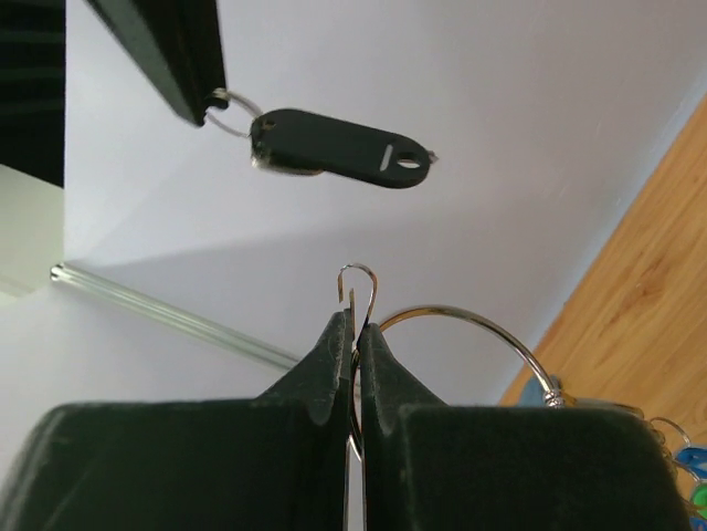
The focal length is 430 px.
Input: What's the range from the camera to the black key tag at (337, 149)? I need it in mm.
Output: 107
Input: Of the two, the spot at pixel (285, 56) and the spot at pixel (90, 295), which is closest to the camera?
Output: spot at pixel (285, 56)
Input: Given the spot at pixel (687, 101) and the spot at pixel (21, 183), return the one closer to the camera.
Output: spot at pixel (687, 101)
Input: Where along the depth axis is the spot at pixel (565, 24), counting from the camera? I need it in mm.
Output: 570
Input: Along the viewing direction, how far away is the spot at pixel (647, 132)? I need it in mm.
Output: 604
Input: I want to know how far the spot at pixel (440, 141) is from the camera. I need it in mm.
Output: 668
